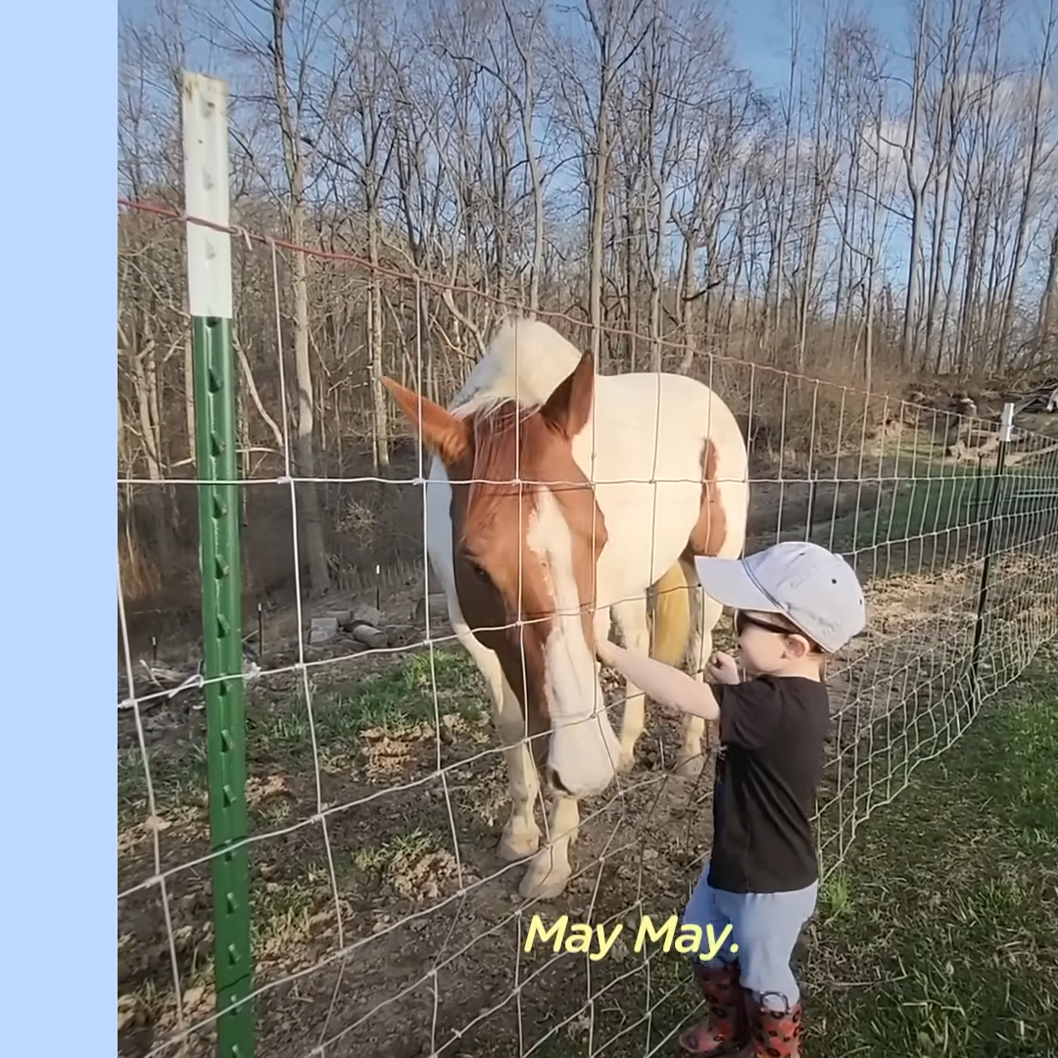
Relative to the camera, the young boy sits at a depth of 1.79m.
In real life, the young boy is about 0.88m long.
